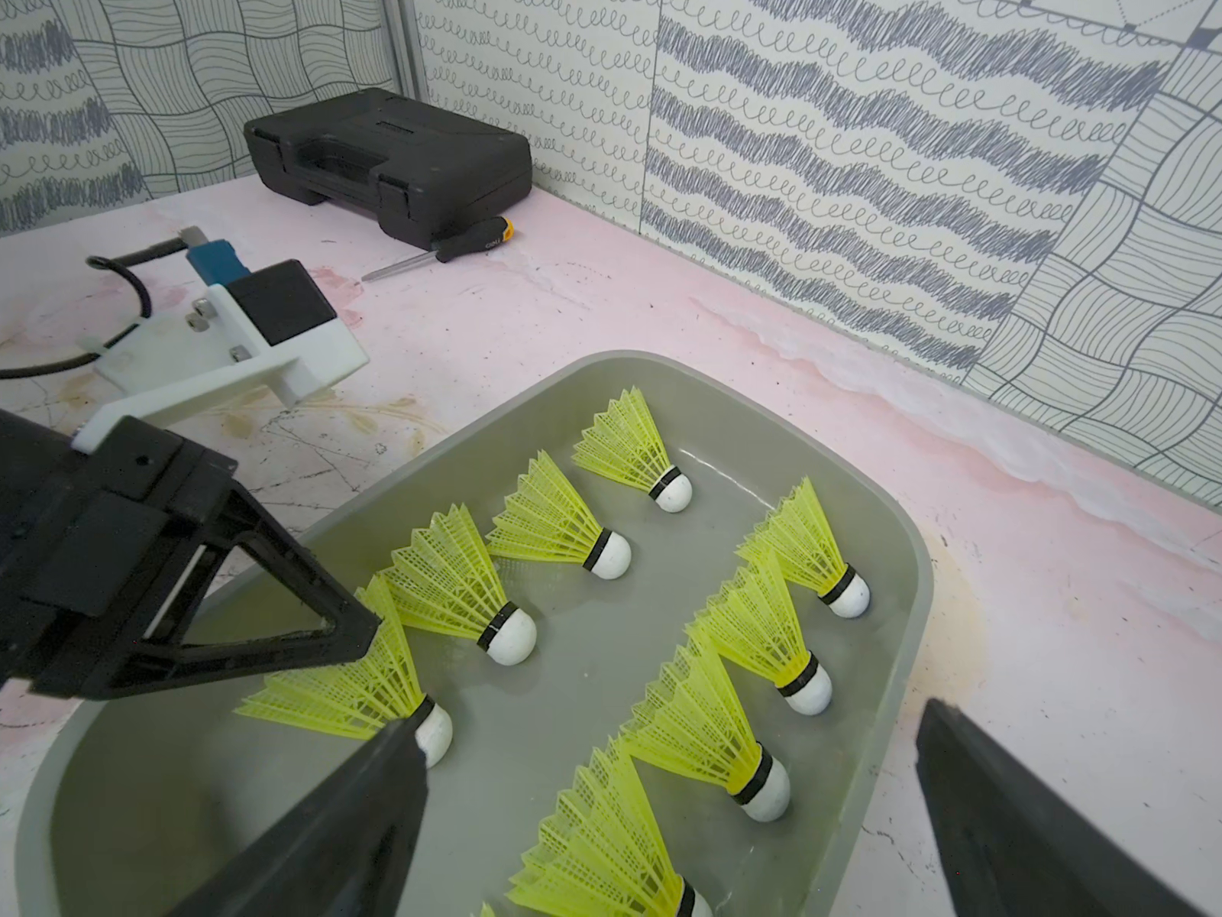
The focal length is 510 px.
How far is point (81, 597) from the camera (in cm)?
12.9
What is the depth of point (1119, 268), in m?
0.418
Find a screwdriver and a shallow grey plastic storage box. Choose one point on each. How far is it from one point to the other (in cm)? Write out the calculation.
Screwdriver: at (488, 234), depth ≈ 53.4 cm
Shallow grey plastic storage box: at (167, 778), depth ≈ 21.0 cm
Gap across the image ≈ 33.5 cm
Depth gap = 53.4 − 21.0 = 32.4 cm
Total distance = √(gap across the image² + depth gap²) = √(33.5² + 32.4²) = 46.6 cm
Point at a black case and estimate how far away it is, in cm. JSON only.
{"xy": [376, 150], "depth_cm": 52.2}
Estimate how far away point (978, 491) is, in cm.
41.5
